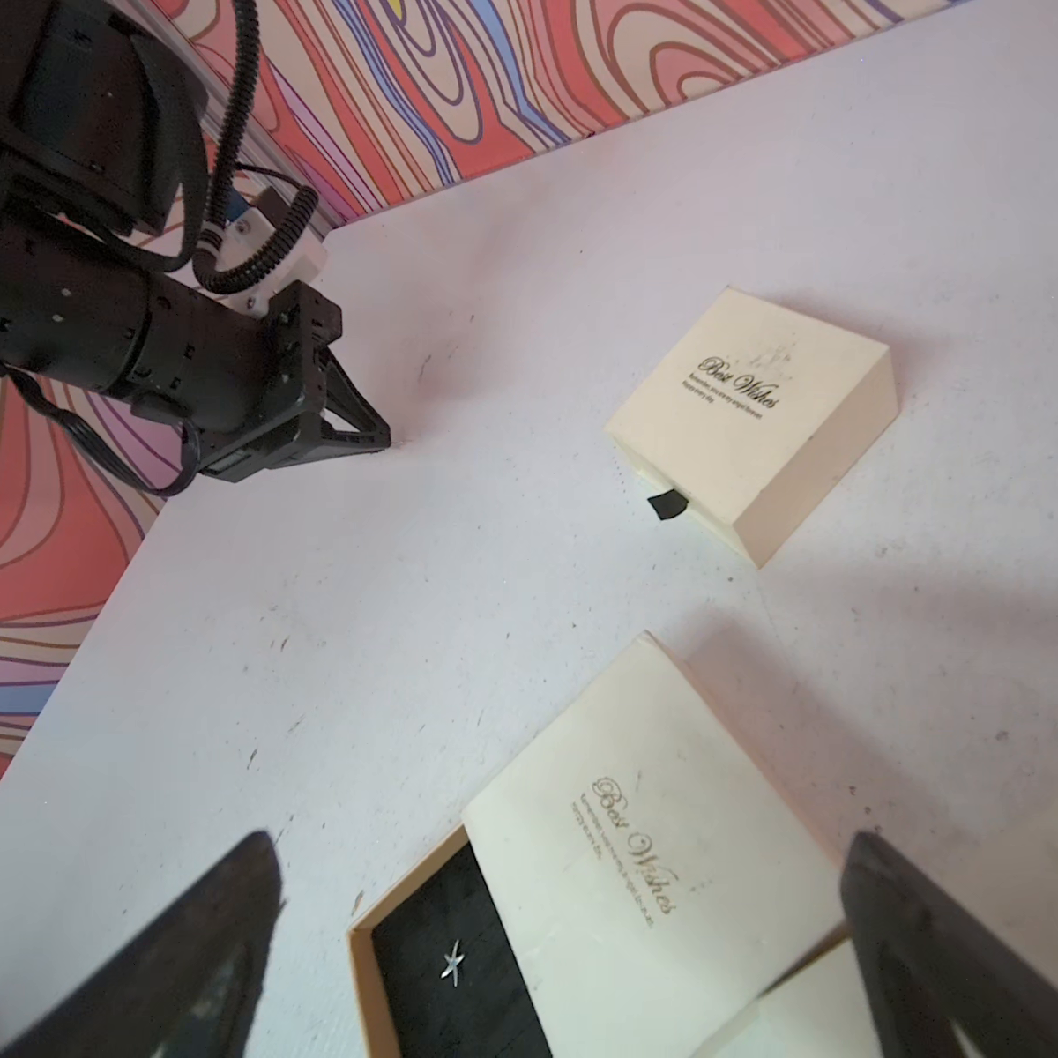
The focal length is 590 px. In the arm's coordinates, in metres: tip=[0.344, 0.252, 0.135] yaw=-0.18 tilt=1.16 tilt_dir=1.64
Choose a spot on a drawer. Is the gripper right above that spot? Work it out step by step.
Drawer: pixel (418, 923)
Going straight down, the gripper lands at: (724, 915)
Gap right in the picture ~ -0.123 m
Gap up in the picture ~ 0.003 m
Picture right, in the arm's axes = (cos(yaw), sin(yaw)) = (cos(-0.18), sin(-0.18)) = (0.984, -0.179)
Picture up, in the arm's axes = (-sin(yaw), cos(yaw)) = (0.179, 0.984)
Move = gap right * picture right + gap up * picture up = -0.123 * (0.984, -0.179) + 0.003 * (0.179, 0.984) = (-0.120, 0.025) m
Target = tip + move = (0.344, 0.252) + (-0.120, 0.025) = (0.224, 0.277) m
Length of the move = sqrt((-0.120)**2 + 0.025**2) = 0.123 m
Lined up (within 0.02 m)? 0.123 >= 0.02, so no
